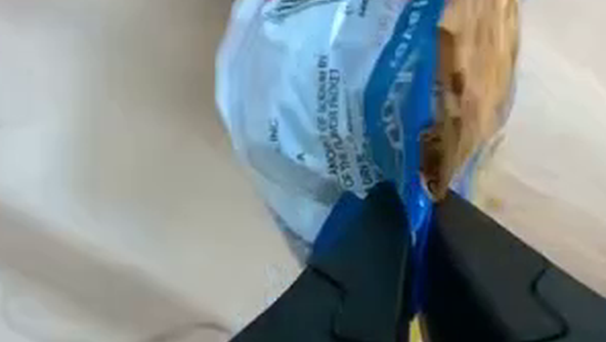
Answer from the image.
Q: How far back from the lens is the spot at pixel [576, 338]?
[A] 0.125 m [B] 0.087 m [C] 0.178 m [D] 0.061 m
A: D
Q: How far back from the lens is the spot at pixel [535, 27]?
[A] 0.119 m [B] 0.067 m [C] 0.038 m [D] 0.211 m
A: D
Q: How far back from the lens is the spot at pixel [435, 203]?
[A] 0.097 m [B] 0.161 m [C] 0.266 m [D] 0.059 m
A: A
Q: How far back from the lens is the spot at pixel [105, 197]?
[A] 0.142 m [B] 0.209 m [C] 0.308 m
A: B
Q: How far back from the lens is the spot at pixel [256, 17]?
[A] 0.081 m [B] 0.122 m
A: B
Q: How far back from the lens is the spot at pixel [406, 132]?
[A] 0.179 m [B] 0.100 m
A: B
